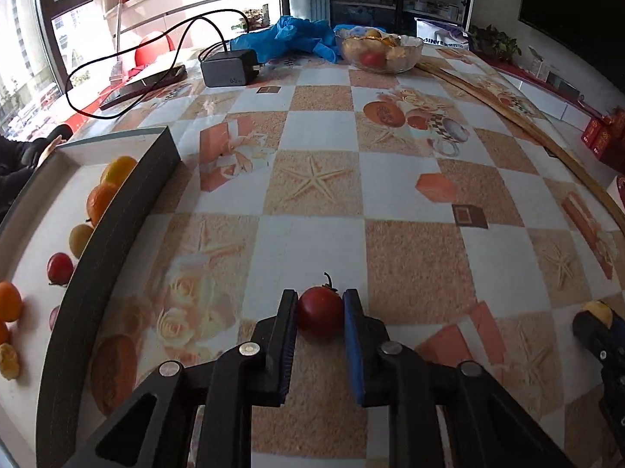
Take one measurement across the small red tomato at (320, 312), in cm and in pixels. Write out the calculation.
Real size ≈ 2.3 cm
Edge pixels: (320, 285), (320, 339)
Size in pixels = 339 − 285 = 54 px
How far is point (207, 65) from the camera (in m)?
0.262
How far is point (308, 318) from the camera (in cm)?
10.5
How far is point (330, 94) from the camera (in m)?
0.255
